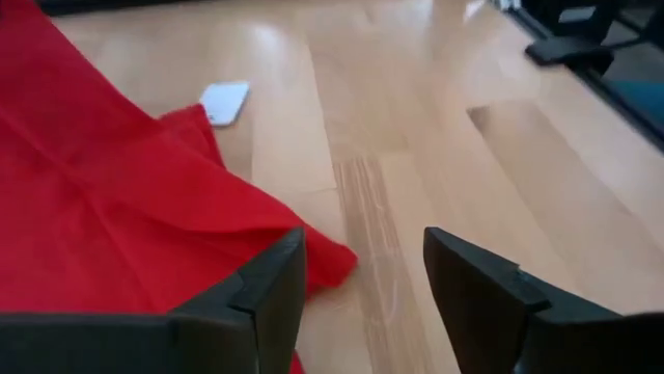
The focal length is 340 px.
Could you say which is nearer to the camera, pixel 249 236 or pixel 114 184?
pixel 249 236

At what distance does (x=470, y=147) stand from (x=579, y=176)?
5.8 centimetres

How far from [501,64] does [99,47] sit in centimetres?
36.3

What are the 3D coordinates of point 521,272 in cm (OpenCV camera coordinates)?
(4.2, 1.8, 7.4)

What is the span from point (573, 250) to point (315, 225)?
0.120 meters

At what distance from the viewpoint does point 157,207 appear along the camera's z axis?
0.171 meters

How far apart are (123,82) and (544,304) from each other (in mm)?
320

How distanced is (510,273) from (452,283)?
0.63 inches

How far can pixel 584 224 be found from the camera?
161mm

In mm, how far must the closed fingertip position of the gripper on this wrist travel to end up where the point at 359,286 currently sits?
45

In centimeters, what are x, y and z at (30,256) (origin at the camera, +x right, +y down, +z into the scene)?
(-14.9, 3.2, 16.3)

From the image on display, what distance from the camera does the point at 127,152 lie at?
191 millimetres

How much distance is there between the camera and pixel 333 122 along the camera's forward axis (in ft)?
0.733

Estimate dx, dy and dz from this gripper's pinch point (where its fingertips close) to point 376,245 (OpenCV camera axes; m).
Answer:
(0.010, 0.007, 0.051)

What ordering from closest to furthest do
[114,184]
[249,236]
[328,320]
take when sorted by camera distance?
[328,320] → [249,236] → [114,184]

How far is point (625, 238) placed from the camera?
0.155 metres

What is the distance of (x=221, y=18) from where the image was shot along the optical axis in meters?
0.344

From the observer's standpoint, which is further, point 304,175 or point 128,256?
point 304,175

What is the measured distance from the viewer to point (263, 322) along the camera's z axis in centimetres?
6.2

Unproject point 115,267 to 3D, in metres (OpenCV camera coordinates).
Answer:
(-0.103, 0.036, 0.157)

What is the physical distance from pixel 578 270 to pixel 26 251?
0.853 feet

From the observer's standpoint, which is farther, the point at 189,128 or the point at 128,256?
the point at 189,128

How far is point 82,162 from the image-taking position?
0.191m

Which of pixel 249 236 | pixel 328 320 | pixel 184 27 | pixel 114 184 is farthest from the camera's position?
pixel 184 27

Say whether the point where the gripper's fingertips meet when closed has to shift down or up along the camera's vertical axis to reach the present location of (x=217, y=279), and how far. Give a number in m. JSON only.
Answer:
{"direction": "down", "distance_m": 0.021}

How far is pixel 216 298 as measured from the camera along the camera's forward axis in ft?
0.203

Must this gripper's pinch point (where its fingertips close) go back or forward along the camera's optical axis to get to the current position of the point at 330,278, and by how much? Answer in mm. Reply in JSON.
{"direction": "forward", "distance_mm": 38}
